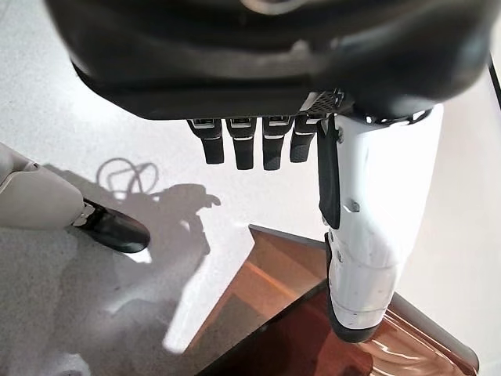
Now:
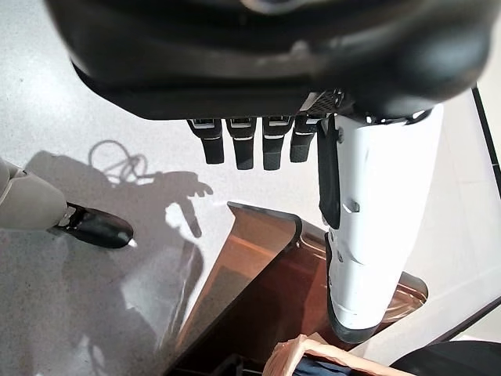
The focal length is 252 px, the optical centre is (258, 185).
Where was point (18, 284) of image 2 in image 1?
[21, 274]
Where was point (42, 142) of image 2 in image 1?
[81, 134]
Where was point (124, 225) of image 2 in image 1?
[141, 230]
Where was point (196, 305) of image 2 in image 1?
[197, 334]
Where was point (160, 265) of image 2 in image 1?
[168, 281]
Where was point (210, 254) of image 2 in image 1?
[223, 278]
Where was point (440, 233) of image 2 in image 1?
[475, 299]
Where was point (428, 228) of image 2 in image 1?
[462, 291]
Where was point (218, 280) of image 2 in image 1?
[227, 310]
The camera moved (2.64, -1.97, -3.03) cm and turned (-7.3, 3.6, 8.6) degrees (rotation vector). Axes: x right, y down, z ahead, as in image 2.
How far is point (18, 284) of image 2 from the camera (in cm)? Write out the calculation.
Same point in image 1: (21, 274)
Lens distortion: small
Corrected for the turn = (21, 274) rotated by (7.3, -3.6, -8.6) degrees = (16, 279)
Disparity in y = 279 - 284 = -5 px, too small to triangulate
Depth ~ 41.9 cm
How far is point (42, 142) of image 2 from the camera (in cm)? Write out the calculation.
Same point in image 1: (81, 134)
Lens distortion: small
Corrected for the turn = (81, 134) rotated by (7.3, -3.6, -8.6) degrees = (42, 127)
Disparity in y = 127 - 142 = -15 px
Pixels from centre = 127 - 185 = -58 px
Depth = (focal length * move down - pixels from centre * move ahead) / disparity = (252 * (-1.97) - (-58) * (-3.03)) / (-15) = (-496.44 - 175.74) / (-15) = -672.18 / (-15) = 44.8 cm
